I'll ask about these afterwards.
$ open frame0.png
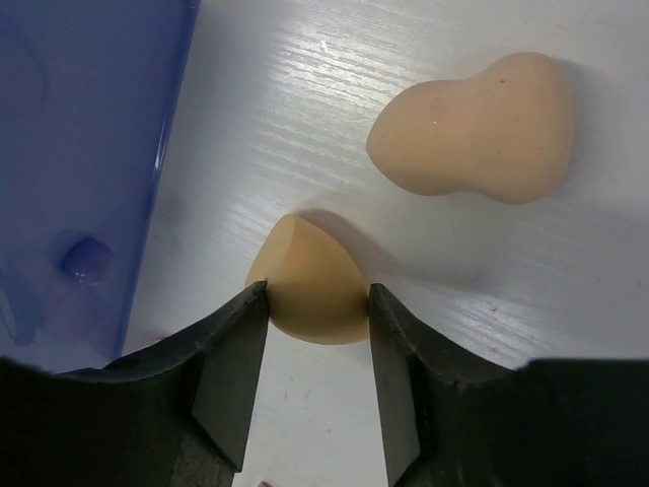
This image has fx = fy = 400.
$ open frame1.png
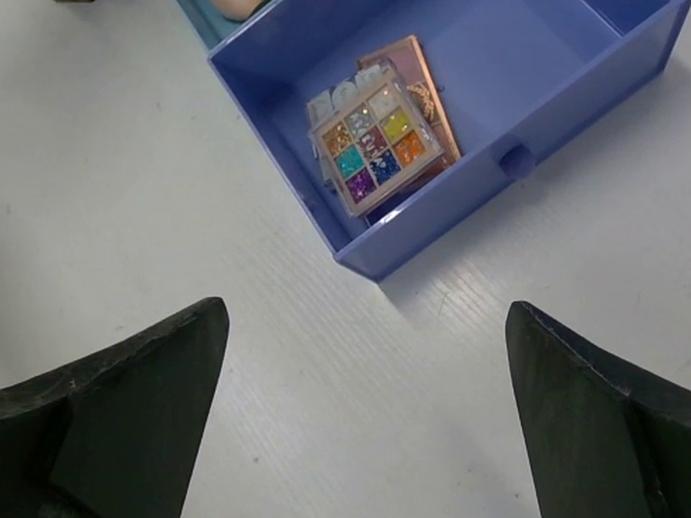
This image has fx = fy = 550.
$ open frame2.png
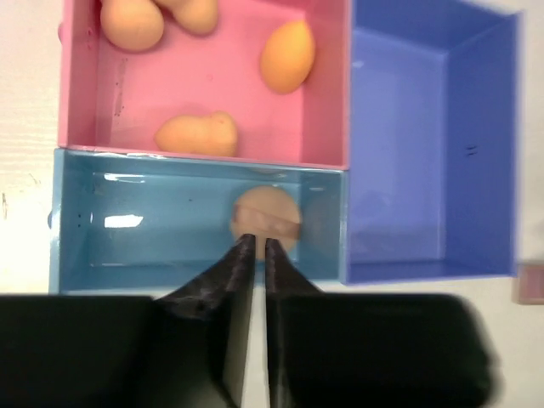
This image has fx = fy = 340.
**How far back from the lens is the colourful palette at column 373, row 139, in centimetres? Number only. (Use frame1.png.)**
34.4

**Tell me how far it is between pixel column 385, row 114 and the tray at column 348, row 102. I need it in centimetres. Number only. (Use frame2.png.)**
11.2

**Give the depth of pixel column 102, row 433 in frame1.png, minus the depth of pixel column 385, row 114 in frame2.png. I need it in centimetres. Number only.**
-22.8

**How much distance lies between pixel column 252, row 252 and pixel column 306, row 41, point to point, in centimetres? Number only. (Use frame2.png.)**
18.1

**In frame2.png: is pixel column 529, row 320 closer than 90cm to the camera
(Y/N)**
Y

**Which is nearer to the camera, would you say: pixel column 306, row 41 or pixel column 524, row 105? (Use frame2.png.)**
pixel column 306, row 41

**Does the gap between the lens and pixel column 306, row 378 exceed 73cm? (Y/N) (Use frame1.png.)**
N

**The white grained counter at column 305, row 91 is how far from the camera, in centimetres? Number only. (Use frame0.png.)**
14.5

